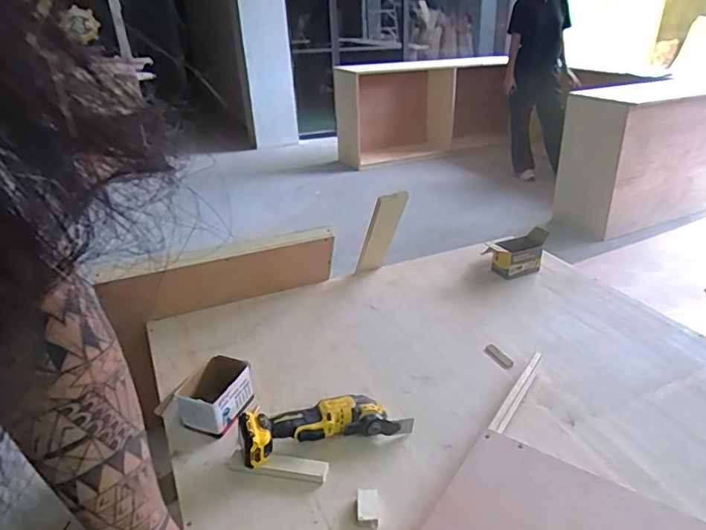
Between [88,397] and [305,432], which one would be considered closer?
[88,397]

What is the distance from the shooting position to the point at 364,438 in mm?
943

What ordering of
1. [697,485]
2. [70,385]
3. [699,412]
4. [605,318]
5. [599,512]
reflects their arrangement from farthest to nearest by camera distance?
[605,318]
[699,412]
[697,485]
[599,512]
[70,385]

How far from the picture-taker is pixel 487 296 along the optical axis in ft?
4.604

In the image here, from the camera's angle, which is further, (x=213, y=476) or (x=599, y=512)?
(x=213, y=476)

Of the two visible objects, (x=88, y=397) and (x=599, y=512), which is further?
(x=599, y=512)

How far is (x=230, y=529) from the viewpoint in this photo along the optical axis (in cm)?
81.4

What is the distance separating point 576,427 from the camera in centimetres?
94.3

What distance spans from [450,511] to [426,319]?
2.012ft

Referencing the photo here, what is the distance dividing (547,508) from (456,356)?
45.1 centimetres

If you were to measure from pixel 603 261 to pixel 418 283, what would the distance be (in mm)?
1467

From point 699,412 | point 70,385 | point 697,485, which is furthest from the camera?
point 699,412

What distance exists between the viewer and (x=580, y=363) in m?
1.115

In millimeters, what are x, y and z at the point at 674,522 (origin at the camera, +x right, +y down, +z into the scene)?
(466, 374, 699)

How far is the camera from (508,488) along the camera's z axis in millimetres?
789

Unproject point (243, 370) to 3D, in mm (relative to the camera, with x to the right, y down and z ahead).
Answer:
(-209, 204, 990)

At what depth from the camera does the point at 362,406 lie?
95.9cm

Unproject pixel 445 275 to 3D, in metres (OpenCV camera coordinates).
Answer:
(0.284, 0.032, 1.522)

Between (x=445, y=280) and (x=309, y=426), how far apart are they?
0.724m

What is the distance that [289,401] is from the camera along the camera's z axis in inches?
41.50

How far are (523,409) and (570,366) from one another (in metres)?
0.195

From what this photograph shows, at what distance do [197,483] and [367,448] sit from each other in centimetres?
29.9

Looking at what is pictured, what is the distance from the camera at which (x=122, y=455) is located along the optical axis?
0.404m
